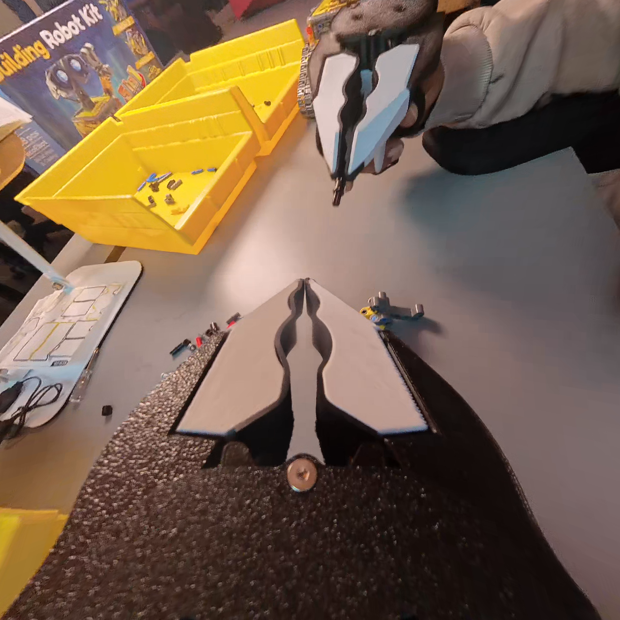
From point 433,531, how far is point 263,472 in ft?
0.105

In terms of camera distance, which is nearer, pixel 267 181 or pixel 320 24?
pixel 267 181

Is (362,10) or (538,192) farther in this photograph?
(538,192)

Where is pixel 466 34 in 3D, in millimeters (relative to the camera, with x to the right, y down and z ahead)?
(135, -236, 223)

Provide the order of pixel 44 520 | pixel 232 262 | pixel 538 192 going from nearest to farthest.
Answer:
pixel 44 520 < pixel 538 192 < pixel 232 262

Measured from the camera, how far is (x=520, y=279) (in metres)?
0.207

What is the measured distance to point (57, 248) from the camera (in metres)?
1.974

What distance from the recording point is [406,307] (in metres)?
0.224

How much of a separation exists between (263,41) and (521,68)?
0.437m

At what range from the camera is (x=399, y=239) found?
0.865 feet

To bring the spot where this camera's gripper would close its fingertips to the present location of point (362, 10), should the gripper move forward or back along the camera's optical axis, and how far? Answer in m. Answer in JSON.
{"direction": "forward", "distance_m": 0.037}

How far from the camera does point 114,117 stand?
19.21 inches

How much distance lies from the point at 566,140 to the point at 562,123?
17mm

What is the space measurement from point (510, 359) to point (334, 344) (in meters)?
0.160

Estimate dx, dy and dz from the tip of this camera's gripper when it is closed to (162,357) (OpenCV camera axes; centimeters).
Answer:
(-15.7, 6.5, 12.4)

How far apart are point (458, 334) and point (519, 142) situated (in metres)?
0.215

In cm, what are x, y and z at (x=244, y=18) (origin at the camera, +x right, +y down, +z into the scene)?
(-19.2, -85.9, 76.6)

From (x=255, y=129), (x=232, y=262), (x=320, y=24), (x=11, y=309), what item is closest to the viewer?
(x=232, y=262)

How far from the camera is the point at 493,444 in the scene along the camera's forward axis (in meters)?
0.062

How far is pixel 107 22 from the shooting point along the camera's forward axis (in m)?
0.439

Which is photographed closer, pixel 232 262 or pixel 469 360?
pixel 469 360

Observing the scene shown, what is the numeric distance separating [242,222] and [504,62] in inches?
12.21

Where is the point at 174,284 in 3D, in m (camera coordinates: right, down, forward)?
(-0.174, -0.033, 0.334)

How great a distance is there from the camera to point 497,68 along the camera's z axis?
0.759 feet

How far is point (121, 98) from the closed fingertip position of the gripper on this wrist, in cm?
62.0

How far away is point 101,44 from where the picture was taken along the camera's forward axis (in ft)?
1.455

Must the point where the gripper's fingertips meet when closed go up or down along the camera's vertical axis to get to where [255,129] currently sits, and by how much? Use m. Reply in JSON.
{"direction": "up", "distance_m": 0.253}
